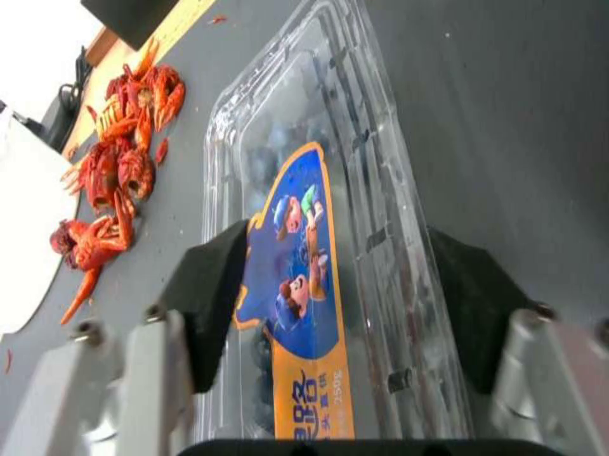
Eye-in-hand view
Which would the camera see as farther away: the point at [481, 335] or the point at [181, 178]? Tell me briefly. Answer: The more distant is the point at [181, 178].
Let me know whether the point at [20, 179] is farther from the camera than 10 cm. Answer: yes
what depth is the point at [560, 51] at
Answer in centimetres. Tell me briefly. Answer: 12.3 cm, roughly.
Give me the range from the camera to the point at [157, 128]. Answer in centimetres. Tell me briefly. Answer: Depth: 30.5 cm.
